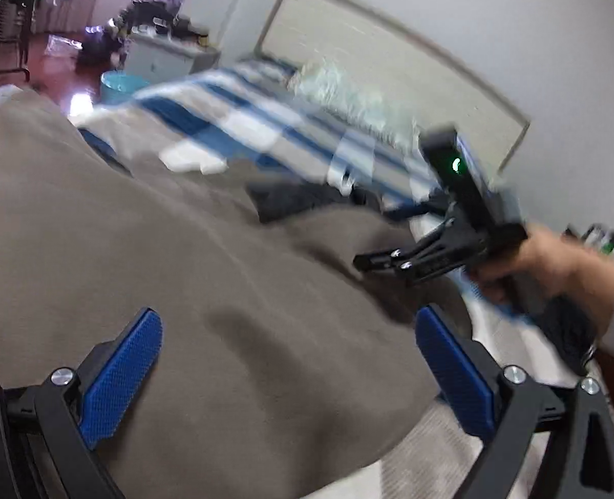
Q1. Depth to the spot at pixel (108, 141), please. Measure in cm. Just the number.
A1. 41.2

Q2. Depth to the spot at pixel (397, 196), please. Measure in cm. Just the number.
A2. 91.7

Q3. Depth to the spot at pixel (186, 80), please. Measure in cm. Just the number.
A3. 79.6

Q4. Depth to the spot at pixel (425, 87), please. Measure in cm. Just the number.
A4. 154.2

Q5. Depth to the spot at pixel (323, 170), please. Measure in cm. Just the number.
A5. 76.4

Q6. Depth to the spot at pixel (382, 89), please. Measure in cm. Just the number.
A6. 159.4

